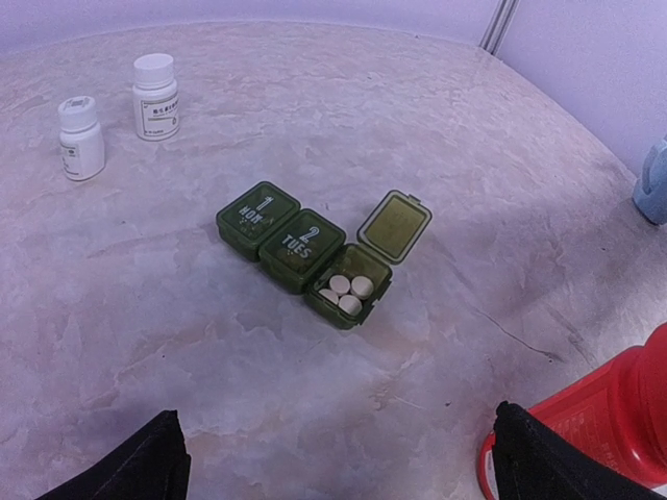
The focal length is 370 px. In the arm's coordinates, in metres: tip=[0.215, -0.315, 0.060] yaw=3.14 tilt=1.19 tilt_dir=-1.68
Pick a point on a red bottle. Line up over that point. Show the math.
Red bottle: pixel (610, 414)
Going straight down, the gripper lands at: (307, 460)
Offset right in the picture: about 0.081 m
Offset up in the picture: about -0.008 m, after correcting for the viewing angle (in raw pixels, the point is above the landing spot)
Picture right, in the arm's axes = (cos(yaw), sin(yaw)) = (cos(3.14), sin(3.14)) = (-1.000, 0.002)
Picture up, in the arm's axes = (-sin(yaw), cos(yaw)) = (-0.002, -1.000)
Move = offset right * picture right + offset up * picture up = 0.081 * (-1.000, 0.002) + (-0.008) * (-0.002, -1.000) = (-0.081, 0.008) m
New position = tip + move = (0.215, -0.315) + (-0.081, 0.008) = (0.134, -0.307) m
Distance to move = sqrt((-0.081)^2 + 0.008^2) = 0.081 m
Lined up to begin with (within 0.02 m)? 0.081 >= 0.02, so no
